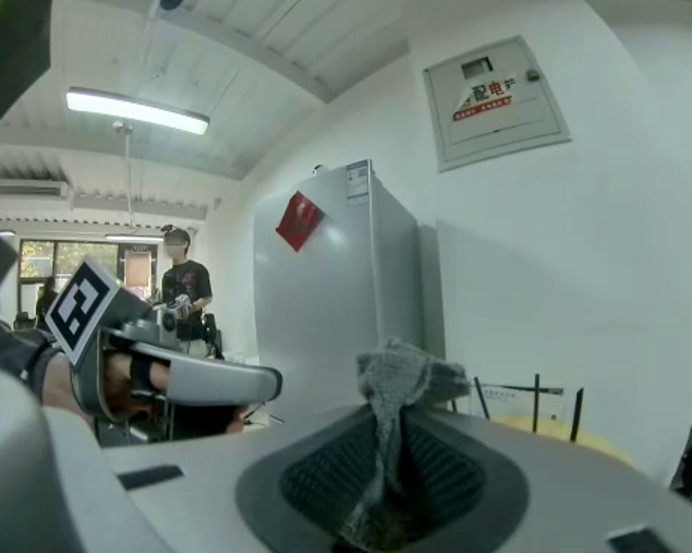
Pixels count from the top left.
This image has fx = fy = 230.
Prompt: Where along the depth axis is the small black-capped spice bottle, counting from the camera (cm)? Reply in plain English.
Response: I can't spot any small black-capped spice bottle.

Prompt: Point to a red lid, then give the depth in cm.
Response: I don't see a red lid.

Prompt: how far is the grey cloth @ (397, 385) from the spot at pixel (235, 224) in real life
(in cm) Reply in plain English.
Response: Roughly 327 cm in a straight line.

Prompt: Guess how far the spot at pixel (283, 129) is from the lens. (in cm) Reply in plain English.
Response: Estimated at 223 cm.

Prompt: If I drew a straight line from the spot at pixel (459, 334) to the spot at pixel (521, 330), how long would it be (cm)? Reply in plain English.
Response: 22 cm

